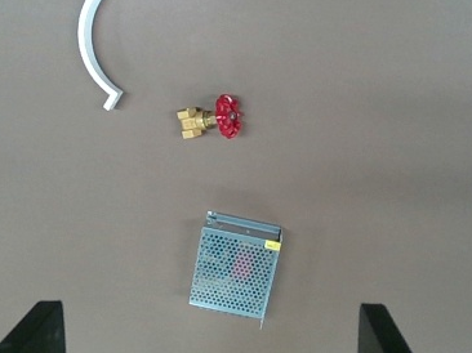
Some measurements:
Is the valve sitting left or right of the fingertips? left
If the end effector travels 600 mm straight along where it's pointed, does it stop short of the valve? no
